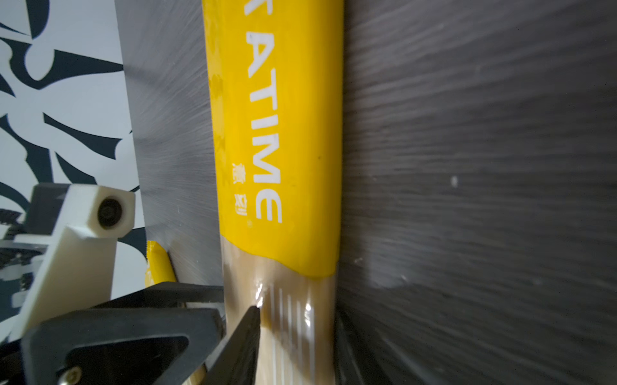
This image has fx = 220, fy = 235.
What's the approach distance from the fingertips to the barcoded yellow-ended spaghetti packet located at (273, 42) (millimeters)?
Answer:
Roughly 30 mm
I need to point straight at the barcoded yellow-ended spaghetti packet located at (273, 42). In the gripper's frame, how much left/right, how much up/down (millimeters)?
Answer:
Left: 7 mm; up: 98 mm
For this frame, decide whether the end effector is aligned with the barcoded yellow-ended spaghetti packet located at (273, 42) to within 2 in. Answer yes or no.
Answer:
No
